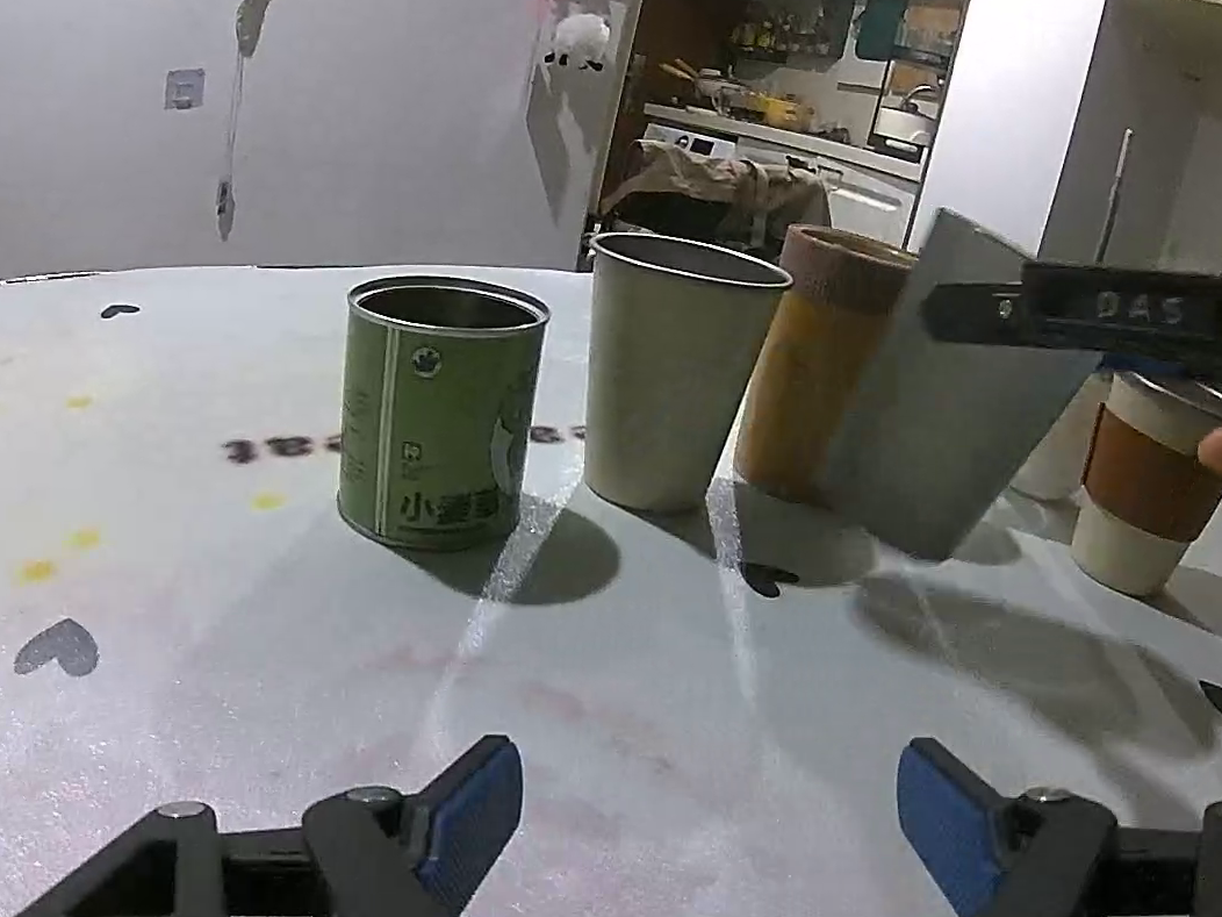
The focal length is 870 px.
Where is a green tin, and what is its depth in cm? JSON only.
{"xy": [440, 425], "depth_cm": 28.7}
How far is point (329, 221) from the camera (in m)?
1.145
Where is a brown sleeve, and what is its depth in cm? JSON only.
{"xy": [1143, 484], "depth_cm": 38.4}
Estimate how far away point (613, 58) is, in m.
1.210
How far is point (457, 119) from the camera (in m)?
1.160
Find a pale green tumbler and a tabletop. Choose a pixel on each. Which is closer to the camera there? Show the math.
Pale green tumbler: pixel (673, 379), depth ≈ 34.2 cm
Tabletop: pixel (133, 635), depth ≈ 22.7 cm
Compare the depths: 22.7 < 34.2
Closer: tabletop
